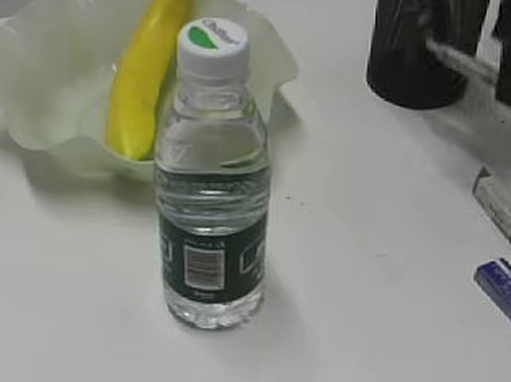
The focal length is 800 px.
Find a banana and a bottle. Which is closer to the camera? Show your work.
Banana: at (149, 44), depth ≈ 56.7 cm
Bottle: at (213, 182), depth ≈ 37.9 cm
Depths: 37.9 < 56.7
Closer: bottle
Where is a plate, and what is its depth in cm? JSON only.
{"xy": [39, 75], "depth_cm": 58.1}
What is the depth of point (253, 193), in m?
0.391
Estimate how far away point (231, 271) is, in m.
0.419
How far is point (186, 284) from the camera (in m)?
0.427
